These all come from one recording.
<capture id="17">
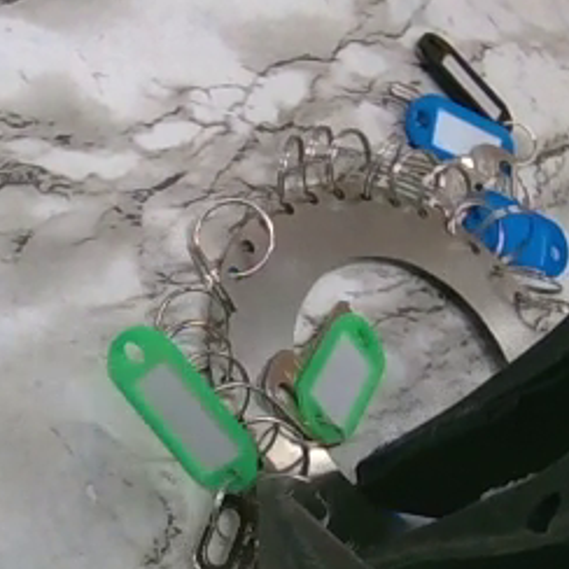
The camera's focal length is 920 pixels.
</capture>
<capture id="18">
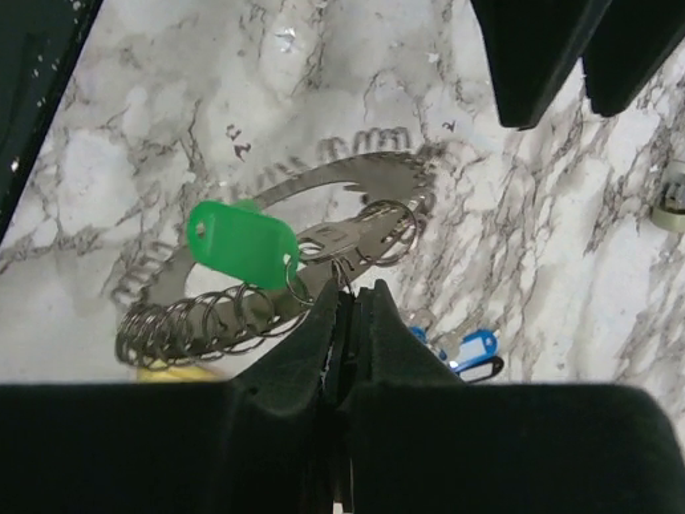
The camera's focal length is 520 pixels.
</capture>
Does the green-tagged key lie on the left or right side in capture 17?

left

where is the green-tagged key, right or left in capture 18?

left

